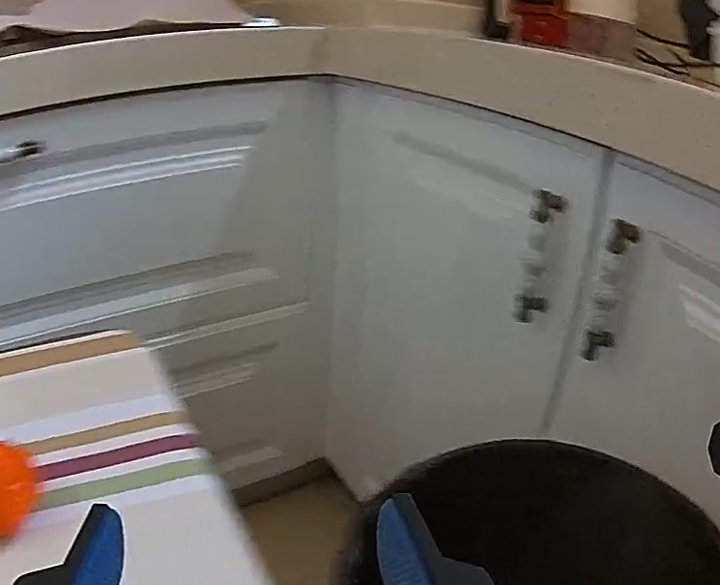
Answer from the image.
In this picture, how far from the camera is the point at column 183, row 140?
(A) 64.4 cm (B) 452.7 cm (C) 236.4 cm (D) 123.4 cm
A
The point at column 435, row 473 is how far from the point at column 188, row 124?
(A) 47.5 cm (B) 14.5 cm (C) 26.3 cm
A
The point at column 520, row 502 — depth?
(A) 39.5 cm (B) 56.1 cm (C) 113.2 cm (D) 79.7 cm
A
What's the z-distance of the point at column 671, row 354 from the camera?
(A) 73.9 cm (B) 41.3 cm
B
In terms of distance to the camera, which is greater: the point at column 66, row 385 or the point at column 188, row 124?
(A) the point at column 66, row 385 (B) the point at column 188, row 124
B
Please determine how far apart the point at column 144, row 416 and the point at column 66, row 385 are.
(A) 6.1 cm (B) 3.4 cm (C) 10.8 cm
A
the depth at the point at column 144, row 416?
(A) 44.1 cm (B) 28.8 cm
B
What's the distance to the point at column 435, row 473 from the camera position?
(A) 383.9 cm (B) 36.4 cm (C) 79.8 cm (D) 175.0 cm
B
